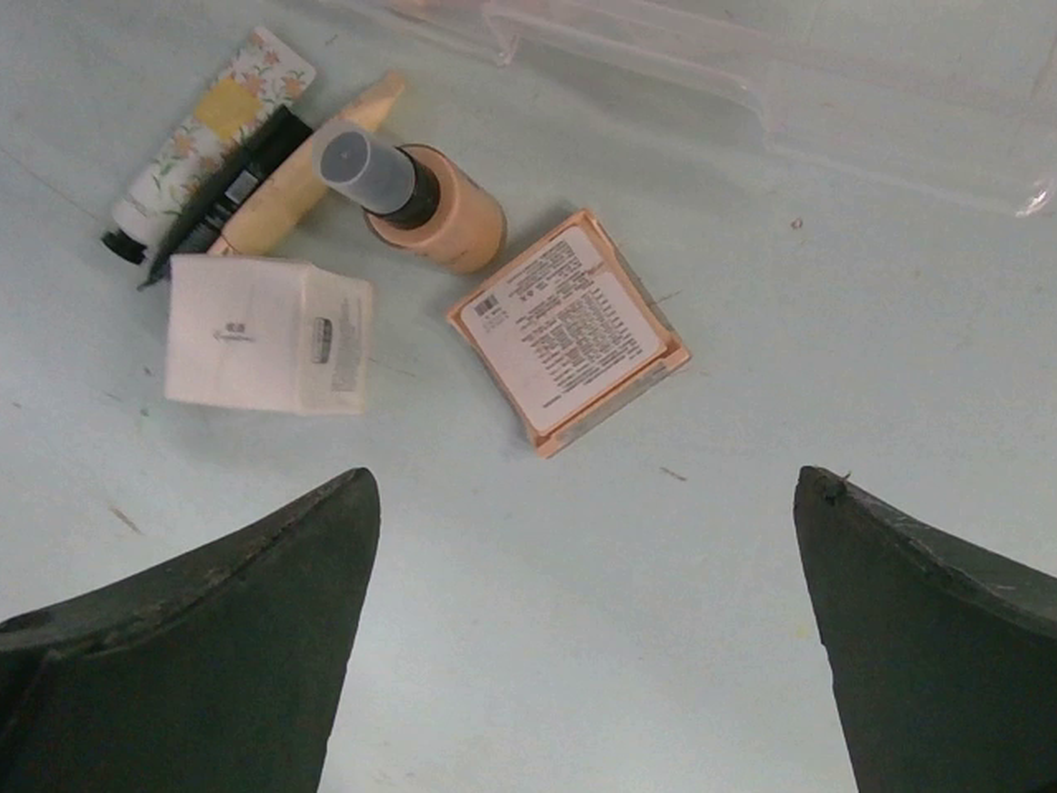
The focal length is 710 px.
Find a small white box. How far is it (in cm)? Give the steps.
Position in the image: (271, 314)
Endpoints: (261, 409), (273, 259)
Size in the image = sqrt((273 - 261)^2 + (409 - 259)^2) = 150 px
Real size ≈ 5.4 cm
Distance = focal length * real size / size in the image = 710 * 5.4 / 150 = 25.6 cm
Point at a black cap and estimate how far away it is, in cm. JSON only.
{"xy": [119, 243], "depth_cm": 29.8}
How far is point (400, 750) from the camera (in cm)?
29.4
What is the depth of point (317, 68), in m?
0.305
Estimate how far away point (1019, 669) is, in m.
0.071
